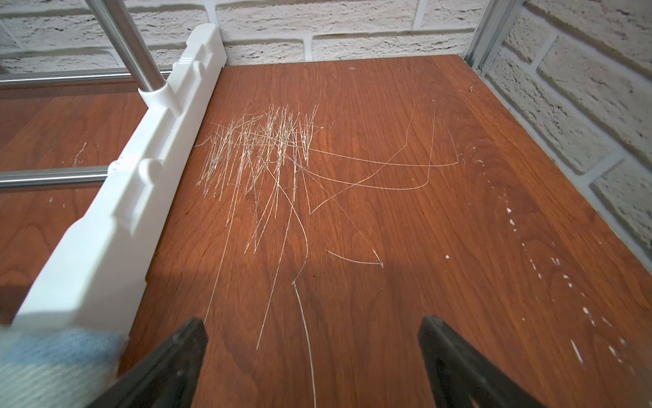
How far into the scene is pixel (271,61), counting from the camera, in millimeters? approx. 382 mm
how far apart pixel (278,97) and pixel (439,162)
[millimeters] approx. 211 mm
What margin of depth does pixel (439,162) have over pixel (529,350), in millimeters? approx. 91 mm
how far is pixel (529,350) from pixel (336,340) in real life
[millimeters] approx. 119 mm
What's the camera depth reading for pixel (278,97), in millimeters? approx. 306 mm
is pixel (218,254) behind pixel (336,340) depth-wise yes
